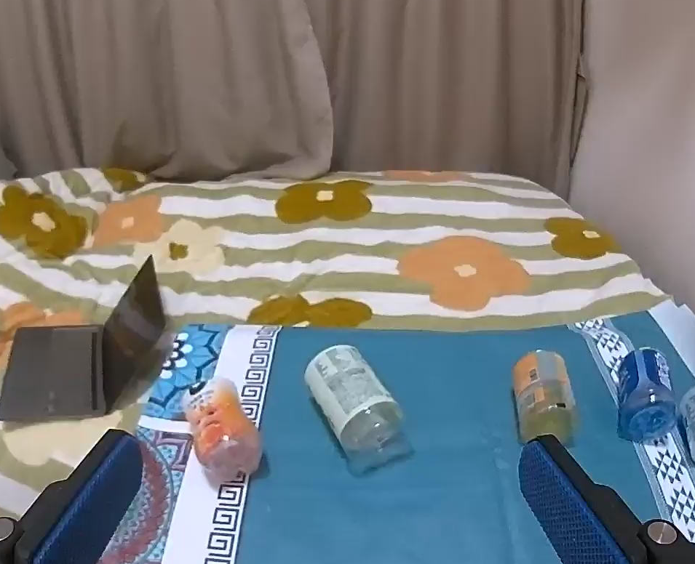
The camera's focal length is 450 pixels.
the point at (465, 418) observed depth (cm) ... 42.9
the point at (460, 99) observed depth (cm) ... 145.2
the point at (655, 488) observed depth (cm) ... 33.5
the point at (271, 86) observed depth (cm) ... 132.5
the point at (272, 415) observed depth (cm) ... 43.5
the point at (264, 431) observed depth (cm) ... 41.8
